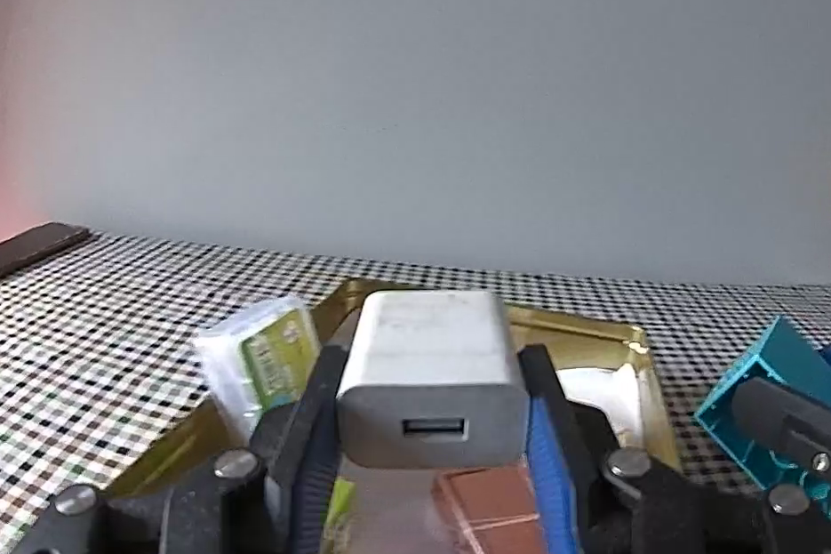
Of the copper block @ x=502, y=536 and the white USB charger @ x=427, y=385, which lies nearer to the camera?

The white USB charger

What's the length of the vector from the white USB charger @ x=427, y=385 to the gold tin tray @ x=613, y=341? A rough figure will do. Say it as you would aloud.

Twenty-five centimetres

Tell me the distance between the dark phone @ x=22, y=252 and the copper block @ x=502, y=536. A rough figure will do. Say it as you would aloud.

Fifty-one centimetres

Measure the width of the white USB charger @ x=427, y=385 from the image. A rough figure will do. Say it as you would aloud.

Four centimetres

For the gold tin tray @ x=613, y=341 and the green-labelled pack @ x=262, y=363, which is farther from the camera?

The gold tin tray

